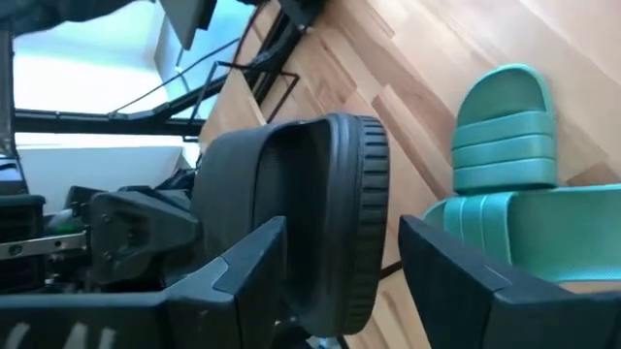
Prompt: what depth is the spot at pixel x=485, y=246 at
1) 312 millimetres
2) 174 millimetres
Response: 1)

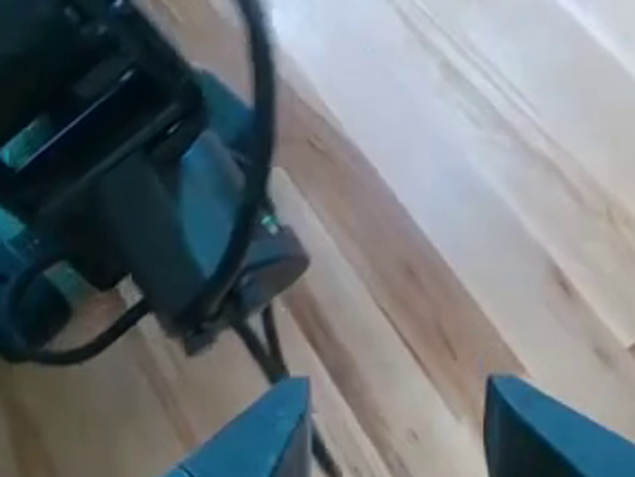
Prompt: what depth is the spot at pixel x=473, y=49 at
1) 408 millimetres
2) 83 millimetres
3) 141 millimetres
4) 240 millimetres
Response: 1)

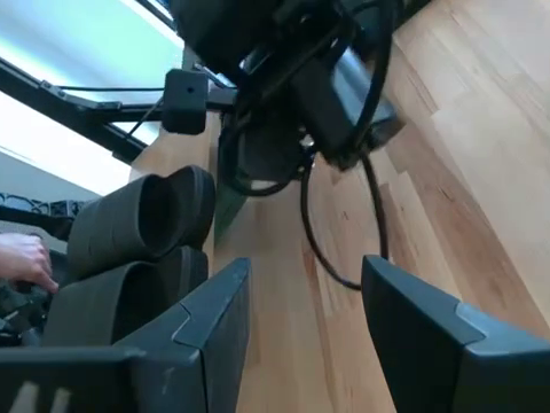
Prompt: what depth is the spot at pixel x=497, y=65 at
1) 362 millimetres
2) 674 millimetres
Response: 1)

